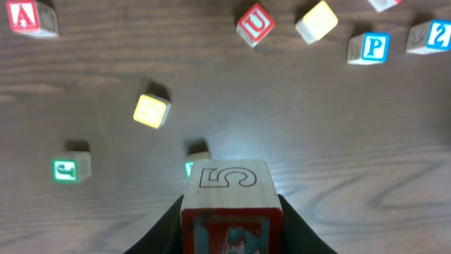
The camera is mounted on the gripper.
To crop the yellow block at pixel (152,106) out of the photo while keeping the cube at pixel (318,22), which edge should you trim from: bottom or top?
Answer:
bottom
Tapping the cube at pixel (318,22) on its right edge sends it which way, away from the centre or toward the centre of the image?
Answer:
toward the centre
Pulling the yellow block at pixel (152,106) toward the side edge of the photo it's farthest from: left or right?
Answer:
right
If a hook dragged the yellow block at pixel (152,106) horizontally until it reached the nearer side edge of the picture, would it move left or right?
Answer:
left
